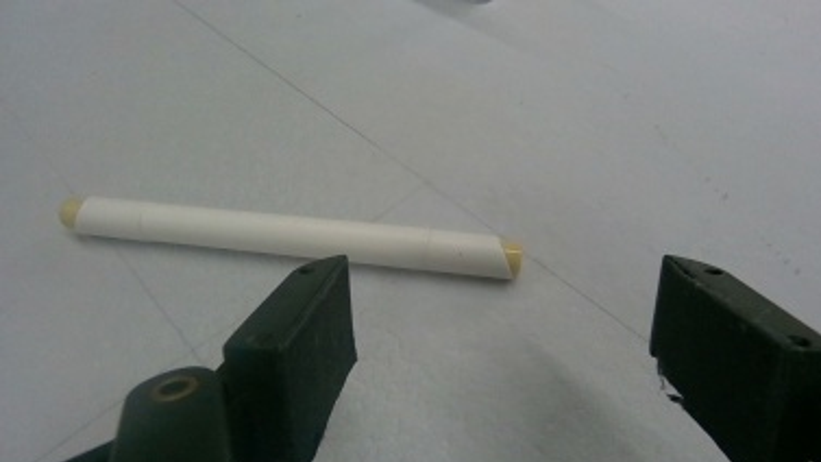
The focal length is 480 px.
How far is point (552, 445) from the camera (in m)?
0.123
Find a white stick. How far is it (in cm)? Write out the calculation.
Pixel: (408, 247)
Endpoints: (62, 211), (519, 259)
Size in the image = sqrt((519 - 62)^2 + (259 - 211)^2) = 460 px
Real size ≈ 14.6 cm
Distance from the camera = focal length * real size / size in the image = 480 * 14.6 / 460 = 15.2 cm
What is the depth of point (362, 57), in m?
0.221
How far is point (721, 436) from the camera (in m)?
0.079
